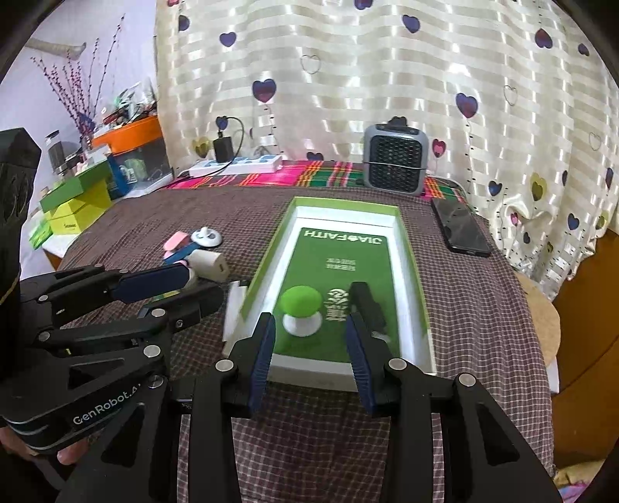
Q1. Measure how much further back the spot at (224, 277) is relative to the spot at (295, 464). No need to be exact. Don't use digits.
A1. Six inches

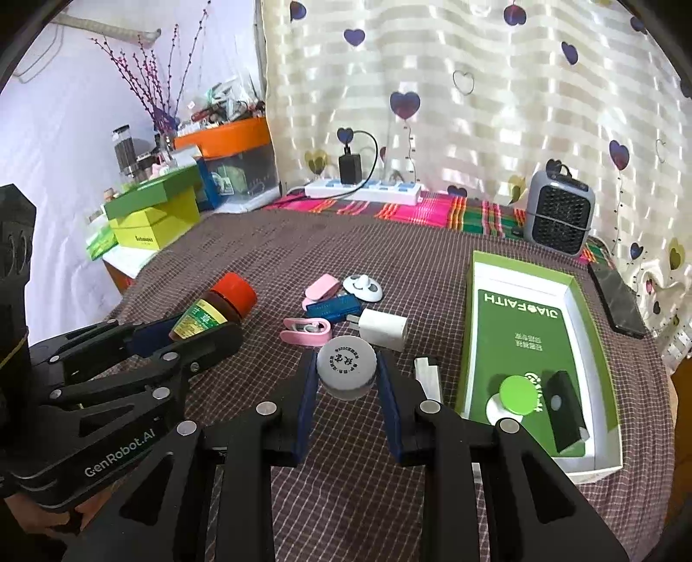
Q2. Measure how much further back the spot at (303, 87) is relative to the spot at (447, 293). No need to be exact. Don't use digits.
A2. Eight inches

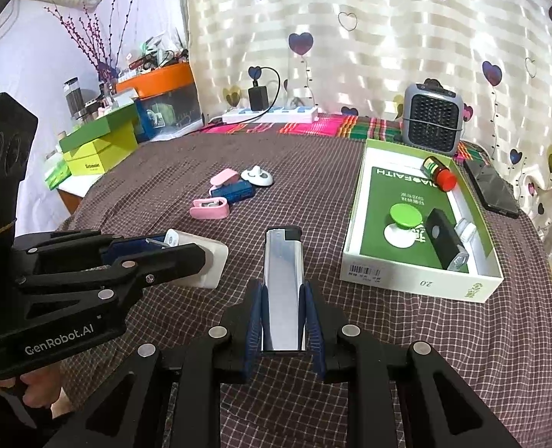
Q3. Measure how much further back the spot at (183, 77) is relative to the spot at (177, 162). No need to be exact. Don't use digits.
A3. Six inches

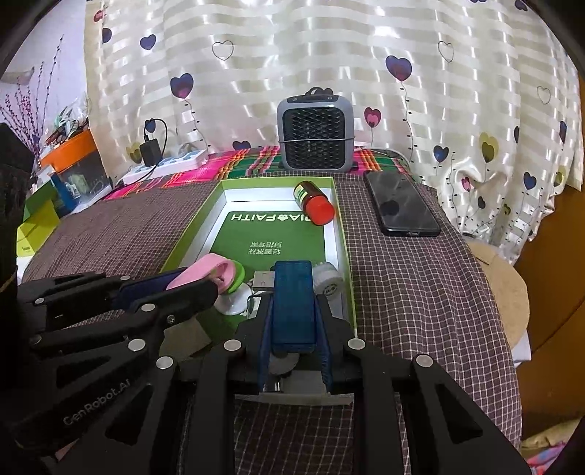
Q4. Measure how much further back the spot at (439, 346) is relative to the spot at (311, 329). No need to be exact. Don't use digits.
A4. One inch

